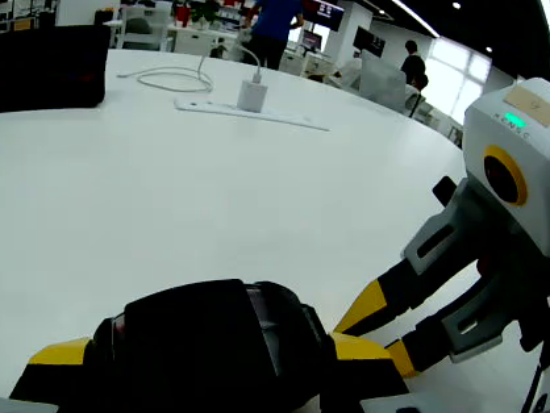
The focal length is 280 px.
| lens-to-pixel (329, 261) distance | 9.0 inches. |
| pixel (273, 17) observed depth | 93.9 inches. |
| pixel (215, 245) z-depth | 7.9 inches. |
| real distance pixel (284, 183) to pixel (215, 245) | 5.1 inches. |
